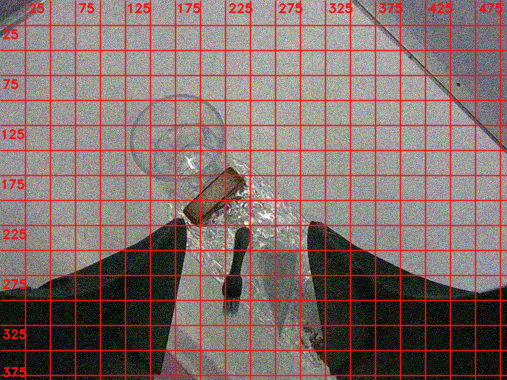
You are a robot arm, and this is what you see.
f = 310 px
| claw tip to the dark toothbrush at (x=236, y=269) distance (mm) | 50 |
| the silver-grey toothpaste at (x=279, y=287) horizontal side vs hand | right |
